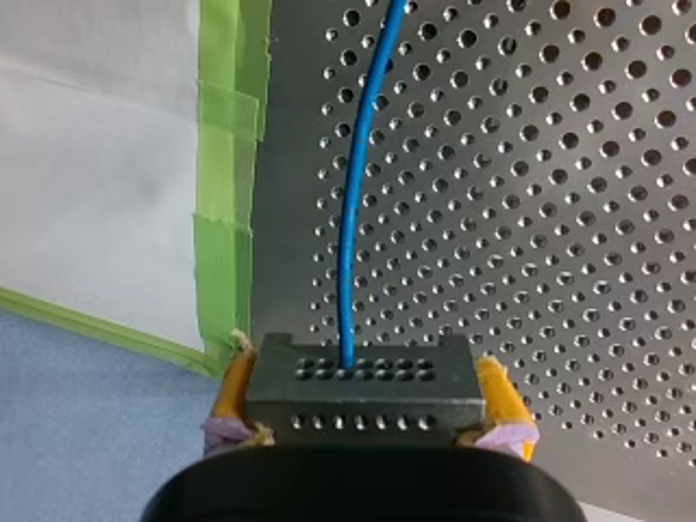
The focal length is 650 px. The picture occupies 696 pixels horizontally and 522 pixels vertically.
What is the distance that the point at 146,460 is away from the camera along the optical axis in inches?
24.88

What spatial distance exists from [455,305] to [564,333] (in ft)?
0.222

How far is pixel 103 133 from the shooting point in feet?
1.442

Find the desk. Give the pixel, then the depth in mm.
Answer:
[599,218], 350 mm

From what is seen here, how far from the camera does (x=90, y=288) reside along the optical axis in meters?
0.523

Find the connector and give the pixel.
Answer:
(362, 377)

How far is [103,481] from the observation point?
0.647 meters

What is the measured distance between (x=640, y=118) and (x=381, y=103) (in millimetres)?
132

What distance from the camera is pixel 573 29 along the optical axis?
308mm

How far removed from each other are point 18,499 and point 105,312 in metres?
0.278

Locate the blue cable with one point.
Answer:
(355, 196)

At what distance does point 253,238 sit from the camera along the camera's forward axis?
43.5 centimetres

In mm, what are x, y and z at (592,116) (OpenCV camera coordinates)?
(121, -71, 324)

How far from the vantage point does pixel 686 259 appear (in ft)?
1.136

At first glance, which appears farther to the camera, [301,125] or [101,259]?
[101,259]

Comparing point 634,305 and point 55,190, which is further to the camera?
point 55,190

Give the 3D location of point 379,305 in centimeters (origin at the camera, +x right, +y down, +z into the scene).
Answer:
(2.1, 2.9, 42.9)

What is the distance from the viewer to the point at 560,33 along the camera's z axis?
12.22 inches

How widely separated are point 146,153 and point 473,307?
9.16 inches

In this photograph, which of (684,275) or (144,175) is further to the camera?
(144,175)
